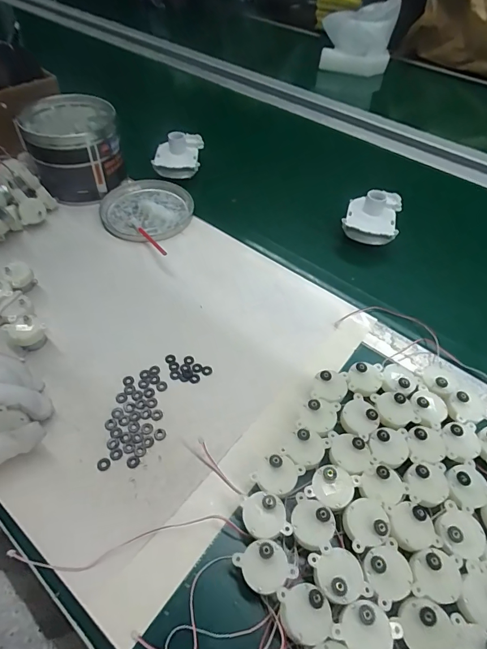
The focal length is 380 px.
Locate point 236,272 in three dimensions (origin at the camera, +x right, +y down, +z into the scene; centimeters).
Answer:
(-0.9, -6.5, 47.8)

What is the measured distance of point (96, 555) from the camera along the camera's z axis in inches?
11.32

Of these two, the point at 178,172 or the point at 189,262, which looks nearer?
the point at 189,262

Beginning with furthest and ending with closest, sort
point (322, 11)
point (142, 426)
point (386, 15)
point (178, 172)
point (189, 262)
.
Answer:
point (322, 11) → point (386, 15) → point (178, 172) → point (189, 262) → point (142, 426)

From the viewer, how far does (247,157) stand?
107.4cm

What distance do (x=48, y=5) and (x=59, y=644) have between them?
1.417 meters

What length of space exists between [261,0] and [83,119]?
119.7 centimetres

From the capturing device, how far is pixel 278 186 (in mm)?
1065

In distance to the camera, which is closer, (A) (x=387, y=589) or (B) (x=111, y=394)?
(A) (x=387, y=589)

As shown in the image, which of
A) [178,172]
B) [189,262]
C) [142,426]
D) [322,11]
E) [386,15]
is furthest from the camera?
[322,11]

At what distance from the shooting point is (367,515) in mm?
295

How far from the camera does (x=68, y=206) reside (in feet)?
1.748

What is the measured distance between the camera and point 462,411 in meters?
0.359

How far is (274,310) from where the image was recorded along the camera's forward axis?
0.447 meters

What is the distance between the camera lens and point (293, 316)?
1.448ft

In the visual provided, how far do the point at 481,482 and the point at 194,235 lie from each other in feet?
1.346

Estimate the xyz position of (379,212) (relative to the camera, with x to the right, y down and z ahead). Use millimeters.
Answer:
(189, -157, 534)

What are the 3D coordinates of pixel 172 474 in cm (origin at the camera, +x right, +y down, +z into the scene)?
(-6.1, 12.7, 32.8)

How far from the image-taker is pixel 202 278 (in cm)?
46.5

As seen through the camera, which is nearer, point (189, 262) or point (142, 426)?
point (142, 426)

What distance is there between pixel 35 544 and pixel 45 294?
0.263 m

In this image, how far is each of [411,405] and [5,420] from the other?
13.90 inches

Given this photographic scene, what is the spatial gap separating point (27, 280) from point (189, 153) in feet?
1.118
